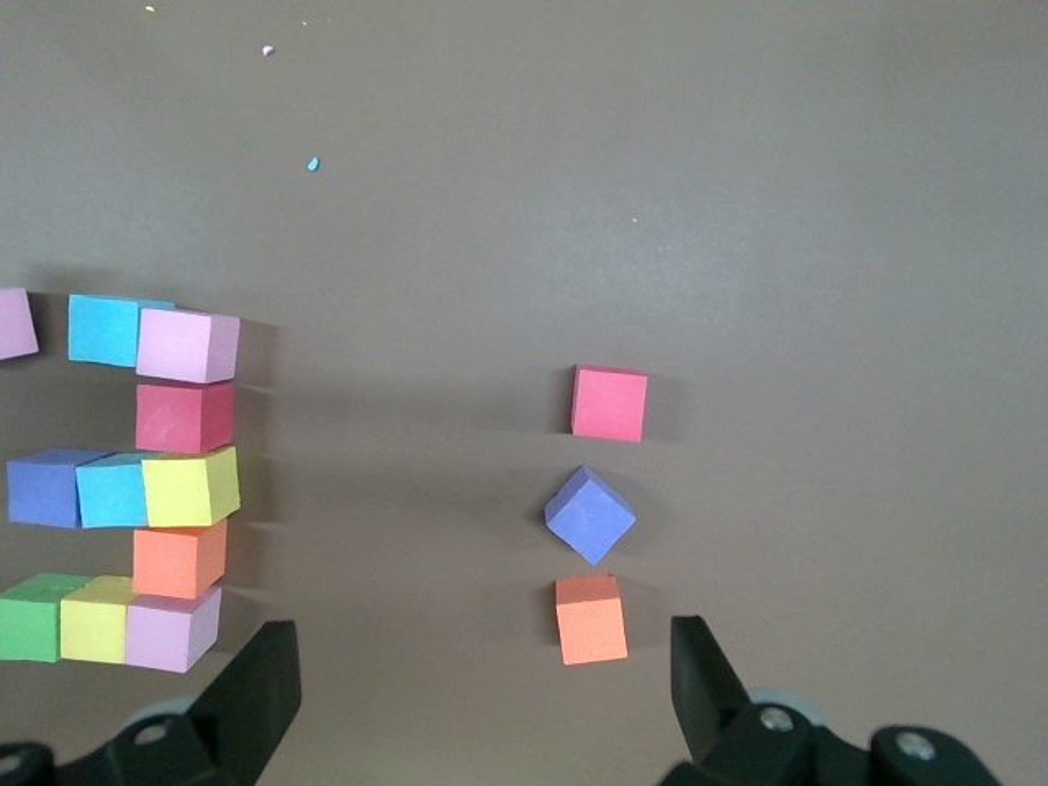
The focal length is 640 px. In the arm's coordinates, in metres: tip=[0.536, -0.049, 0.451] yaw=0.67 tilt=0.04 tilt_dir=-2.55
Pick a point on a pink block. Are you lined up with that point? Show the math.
Pink block: at (609, 393)
Spot straight below the gripper: (530, 404)
Gap right in the image ≈ 0.071 m
Gap up in the image ≈ 0.016 m
Image right, in the arm's axes = (cos(yaw), sin(yaw)) = (cos(0.67), sin(0.67)) = (0.784, 0.621)
Image up, in the arm's axes = (-sin(yaw), cos(yaw)) = (-0.621, 0.784)
Move = gap right × image right + gap up × image up = 0.071 × (0.784, 0.621) + 0.016 × (-0.621, 0.784) = (0.046, 0.057) m
New position = tip + move = (0.536, -0.049) + (0.046, 0.057) = (0.582, 0.008) m
Distance to move = √(0.046² + 0.057²) = 0.073 m
Lined up (within 0.02 m)? 0.073 ≥ 0.02, so no
